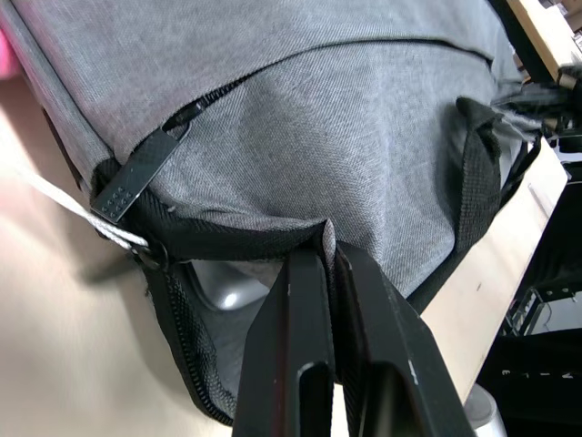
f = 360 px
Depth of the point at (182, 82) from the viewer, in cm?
roughly 10.8 cm

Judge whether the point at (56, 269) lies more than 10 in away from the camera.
nope

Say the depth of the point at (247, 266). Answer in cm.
roughly 10.0 cm

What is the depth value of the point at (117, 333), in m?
roughly 0.151 m

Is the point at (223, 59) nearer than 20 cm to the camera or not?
yep

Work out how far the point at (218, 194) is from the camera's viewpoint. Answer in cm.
roughly 10.3 cm

